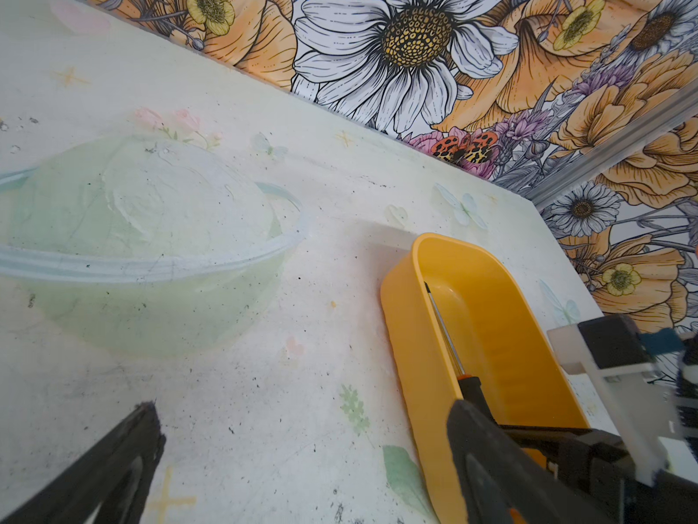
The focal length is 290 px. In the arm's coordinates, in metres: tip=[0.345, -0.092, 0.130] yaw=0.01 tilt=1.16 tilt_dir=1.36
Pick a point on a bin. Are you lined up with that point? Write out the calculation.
Bin: pixel (408, 339)
Where the gripper would land if lowered straight down: (216, 455)
Gap right in the image: about 0.140 m
Gap up in the image: about 0.079 m
Image right, in the arm's axes = (cos(yaw), sin(yaw)) = (cos(0.01), sin(0.01)) = (1.000, 0.010)
Image up, in the arm's axes = (-sin(yaw), cos(yaw)) = (-0.010, 1.000)
Move = gap right * image right + gap up * image up = 0.140 * (1.000, 0.010) + 0.079 * (-0.010, 1.000) = (0.139, 0.080) m
Goal = tip + move = (0.345, -0.092) + (0.139, 0.080) = (0.484, -0.012) m
Distance to move = sqrt(0.139^2 + 0.080^2) = 0.160 m
Lined up (within 0.02 m)? 0.160 >= 0.02, so no
